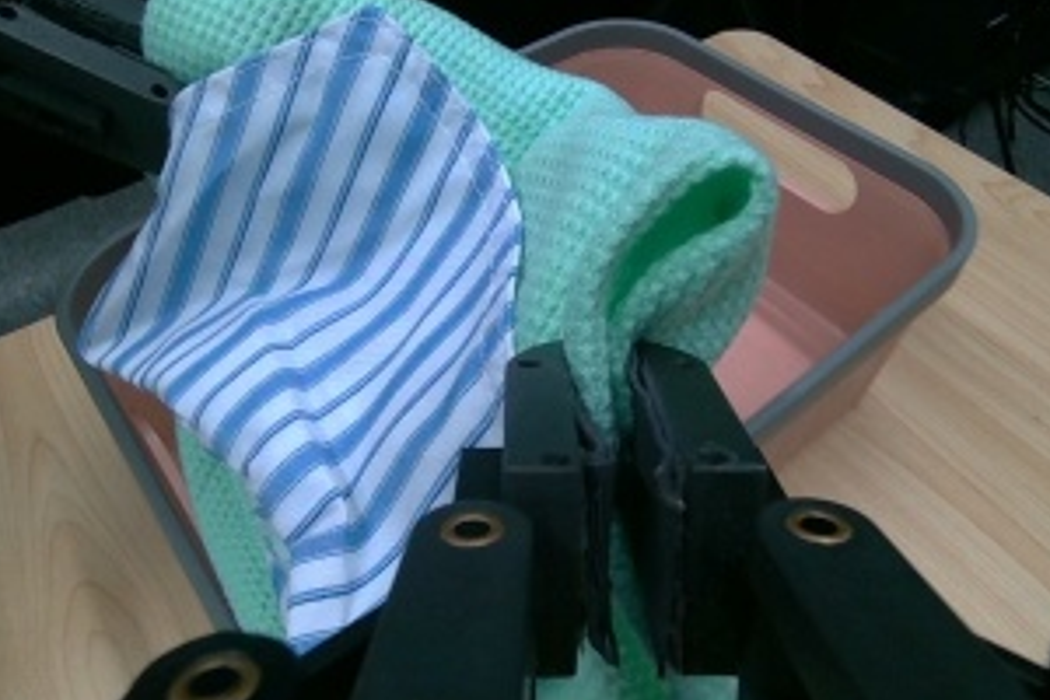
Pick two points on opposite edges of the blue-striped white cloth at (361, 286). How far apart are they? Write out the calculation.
True size ≈ 6.9 cm
Opposite edges: (181, 419), (506, 181)
Size in the image = √((506 − 181)² + (419 − 181)²) = 403 px
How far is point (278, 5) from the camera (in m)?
0.130
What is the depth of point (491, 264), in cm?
13.1
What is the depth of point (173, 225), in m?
0.143
